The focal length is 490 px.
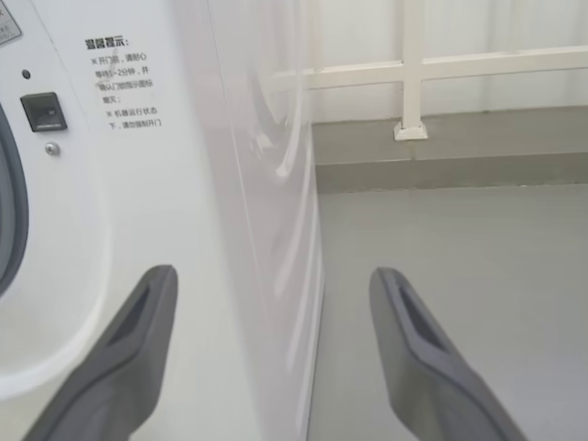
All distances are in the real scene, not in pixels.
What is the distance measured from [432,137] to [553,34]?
335 mm

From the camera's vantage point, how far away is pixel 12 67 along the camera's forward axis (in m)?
0.266

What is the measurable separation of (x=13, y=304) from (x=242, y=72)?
0.253 meters

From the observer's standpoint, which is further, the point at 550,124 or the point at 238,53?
the point at 550,124

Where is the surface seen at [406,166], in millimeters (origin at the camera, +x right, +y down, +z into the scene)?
(245, -119, 1123)

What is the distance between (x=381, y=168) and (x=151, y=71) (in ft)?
3.062

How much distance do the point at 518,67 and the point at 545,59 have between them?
5.6cm

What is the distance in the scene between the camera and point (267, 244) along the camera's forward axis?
1.303 ft

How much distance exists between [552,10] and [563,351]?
0.784 meters

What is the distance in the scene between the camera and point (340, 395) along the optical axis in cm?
66.0

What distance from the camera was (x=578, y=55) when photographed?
3.666ft

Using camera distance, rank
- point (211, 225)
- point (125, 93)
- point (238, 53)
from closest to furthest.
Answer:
point (125, 93) < point (211, 225) < point (238, 53)

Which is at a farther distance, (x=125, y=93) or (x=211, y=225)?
(x=211, y=225)

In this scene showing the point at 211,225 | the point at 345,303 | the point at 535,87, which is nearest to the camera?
the point at 211,225

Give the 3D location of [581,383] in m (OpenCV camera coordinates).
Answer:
(0.370, 0.212, 0.647)

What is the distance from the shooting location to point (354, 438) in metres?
0.601

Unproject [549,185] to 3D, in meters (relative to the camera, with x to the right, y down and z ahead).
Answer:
(0.546, -0.074, 1.096)

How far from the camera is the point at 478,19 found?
1140 mm

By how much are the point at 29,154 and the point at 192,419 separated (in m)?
0.234

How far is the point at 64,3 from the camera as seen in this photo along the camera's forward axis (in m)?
0.227

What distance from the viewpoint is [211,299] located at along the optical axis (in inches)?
12.18

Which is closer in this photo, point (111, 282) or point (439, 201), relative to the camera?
point (111, 282)

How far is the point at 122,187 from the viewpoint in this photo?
0.902 feet
